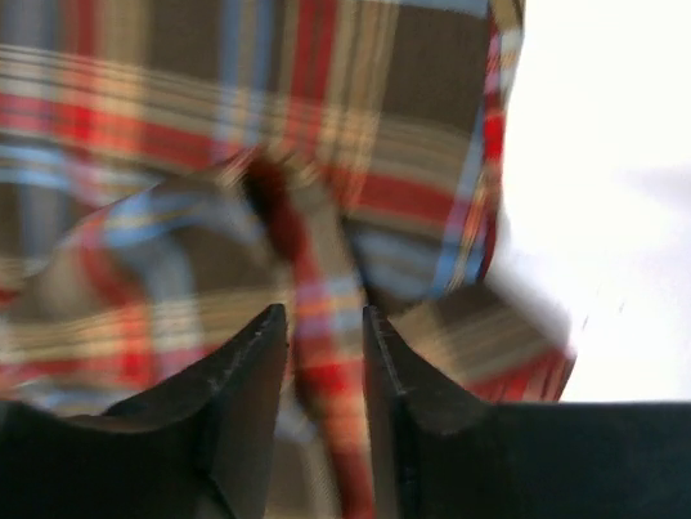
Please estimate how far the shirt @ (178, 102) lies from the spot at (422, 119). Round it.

Measured point to point, the shirt @ (178, 102) and the spot at (422, 119) are 4 inches apart.

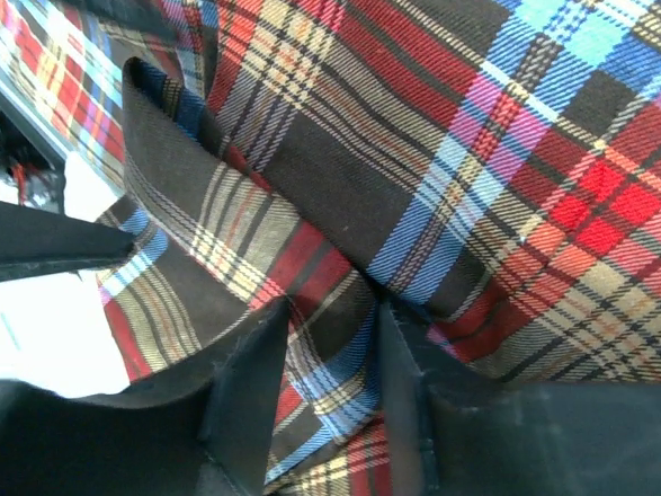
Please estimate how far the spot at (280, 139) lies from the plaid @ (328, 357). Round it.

Measured point to point, the spot at (280, 139) and the plaid @ (328, 357) are 3 inches apart.

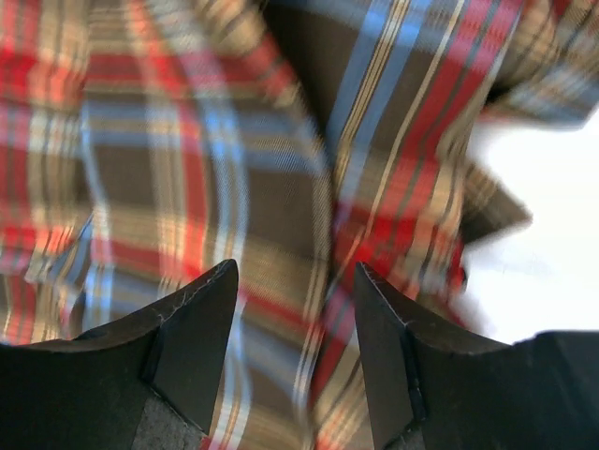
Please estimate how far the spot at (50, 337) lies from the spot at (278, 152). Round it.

Measured point to point, the spot at (50, 337) and the spot at (278, 152) are 10 inches apart.

